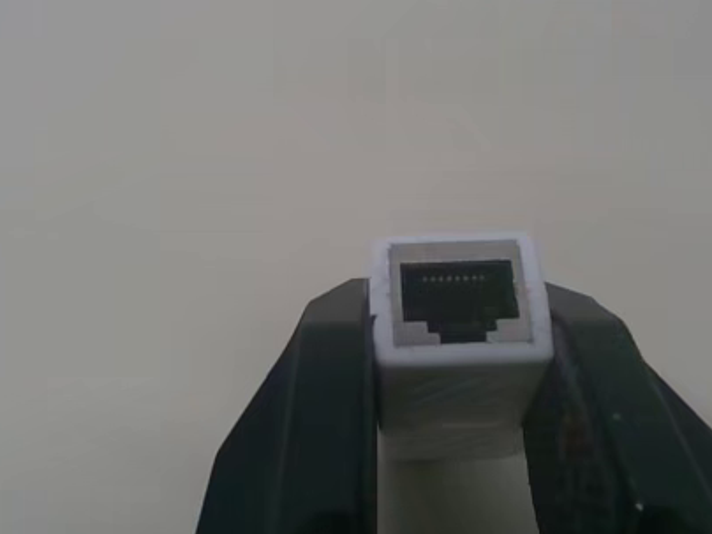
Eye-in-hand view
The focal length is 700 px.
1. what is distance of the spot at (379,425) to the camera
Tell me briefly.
Depth: 90 mm.
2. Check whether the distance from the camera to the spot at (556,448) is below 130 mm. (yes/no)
yes
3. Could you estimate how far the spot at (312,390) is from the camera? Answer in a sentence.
That's 68 mm.
